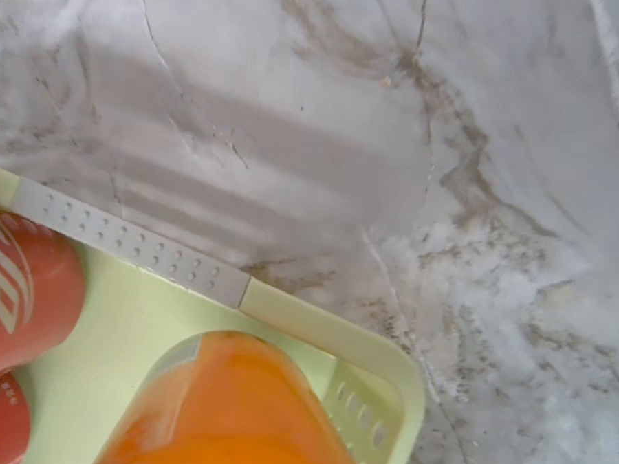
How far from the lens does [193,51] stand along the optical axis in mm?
229

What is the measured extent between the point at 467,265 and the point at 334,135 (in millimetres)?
87

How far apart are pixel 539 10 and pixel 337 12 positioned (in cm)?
9.6

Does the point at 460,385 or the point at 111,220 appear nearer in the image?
the point at 111,220

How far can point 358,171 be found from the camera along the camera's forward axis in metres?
0.237

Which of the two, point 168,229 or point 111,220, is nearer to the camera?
point 111,220

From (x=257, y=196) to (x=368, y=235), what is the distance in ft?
0.187

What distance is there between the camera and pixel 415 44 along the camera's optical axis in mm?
245

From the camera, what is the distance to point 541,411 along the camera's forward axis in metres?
0.244

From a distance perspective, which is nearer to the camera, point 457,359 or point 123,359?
point 123,359

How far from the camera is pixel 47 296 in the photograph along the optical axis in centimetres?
15.9

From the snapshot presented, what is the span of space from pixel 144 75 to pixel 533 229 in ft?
0.664

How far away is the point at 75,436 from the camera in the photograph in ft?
0.676

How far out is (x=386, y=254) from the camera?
0.237 metres

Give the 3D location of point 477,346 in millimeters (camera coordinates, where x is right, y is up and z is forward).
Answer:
(79, -53, 241)

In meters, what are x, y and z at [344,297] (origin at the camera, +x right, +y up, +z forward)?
(0.015, -0.031, 0.233)

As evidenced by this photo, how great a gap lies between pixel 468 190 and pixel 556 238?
0.157 feet

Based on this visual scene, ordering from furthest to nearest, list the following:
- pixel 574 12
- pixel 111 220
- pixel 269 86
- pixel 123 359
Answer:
pixel 574 12, pixel 269 86, pixel 123 359, pixel 111 220

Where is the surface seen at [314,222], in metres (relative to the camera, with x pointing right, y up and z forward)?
(0.001, 0.004, 0.233)

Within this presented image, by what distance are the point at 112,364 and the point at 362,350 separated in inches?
5.18

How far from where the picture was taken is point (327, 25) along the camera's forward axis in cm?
23.9

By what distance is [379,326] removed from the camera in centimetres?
23.5

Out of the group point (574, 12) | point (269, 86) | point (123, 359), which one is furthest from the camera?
point (574, 12)
